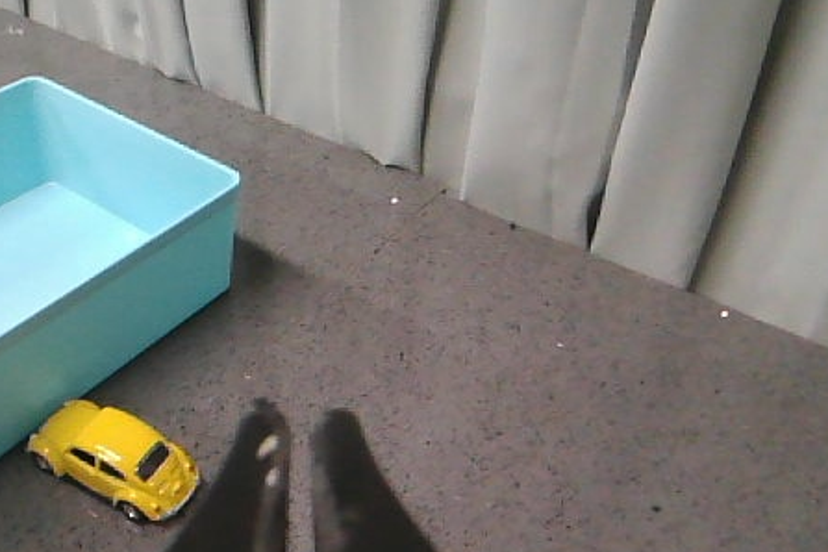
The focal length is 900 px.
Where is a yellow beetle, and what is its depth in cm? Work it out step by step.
Position in the image: (102, 447)
Opposite edges: (96, 491), (138, 419)
Span in the image = sqrt((138 - 96)^2 + (491 - 419)^2) = 83 px
Real span ≈ 4.7 cm
Distance from the camera = focal length * real span / span in the image = 900 * 4.7 / 83 = 51.0 cm
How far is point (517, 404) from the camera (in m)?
0.606
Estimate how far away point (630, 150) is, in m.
0.643
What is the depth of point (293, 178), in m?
0.809
